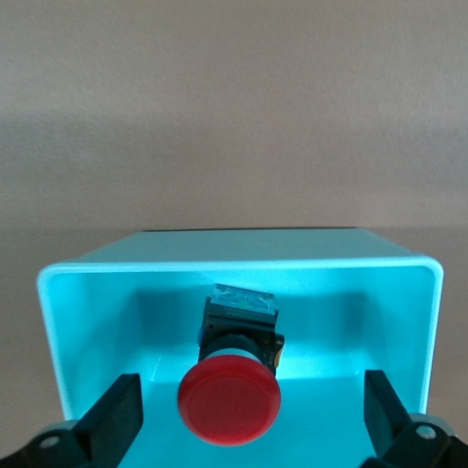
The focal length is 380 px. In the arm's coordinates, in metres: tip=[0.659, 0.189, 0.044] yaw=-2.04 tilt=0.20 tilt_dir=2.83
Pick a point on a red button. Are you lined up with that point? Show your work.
Red button: at (230, 403)
Where the gripper would land: (255, 381)
Error right in the picture ≈ -0.008 m
Error up in the picture ≈ 0.011 m (measured parallel to the ground, though from here the point appears below the landing spot)
Picture right, in the arm's axes = (cos(yaw), sin(yaw)) = (cos(-2.04), sin(-2.04)) = (-0.452, -0.892)
Picture up, in the arm's axes = (-sin(yaw), cos(yaw)) = (0.892, -0.452)
Move = error right * picture right + error up * picture up = -0.008 * (-0.452, -0.892) + 0.011 * (0.892, -0.452) = (0.013, 0.002) m
Target = tip + move = (0.659, 0.189) + (0.013, 0.002) = (0.672, 0.191) m
Distance to move = sqrt(0.013^2 + 0.002^2) = 0.013 m
Lined up (within 0.02 m)? 0.013 < 0.02, so yes
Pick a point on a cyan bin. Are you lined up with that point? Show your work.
Cyan bin: at (237, 261)
Where the gripper would land: (255, 381)
Error right in the picture ≈ -0.003 m
Error up in the picture ≈ 0.061 m
Picture right, in the arm's axes = (cos(yaw), sin(yaw)) = (cos(-2.04), sin(-2.04)) = (-0.452, -0.892)
Picture up, in the arm's axes = (-sin(yaw), cos(yaw)) = (0.892, -0.452)
Move = error right * picture right + error up * picture up = -0.003 * (-0.452, -0.892) + 0.061 * (0.892, -0.452) = (0.056, -0.025) m
Target = tip + move = (0.659, 0.189) + (0.056, -0.025) = (0.715, 0.164) m
Distance to move = sqrt(0.056^2 + (-0.025)^2) = 0.061 m
Lined up (within 0.02 m)? 0.061 >= 0.02, so no
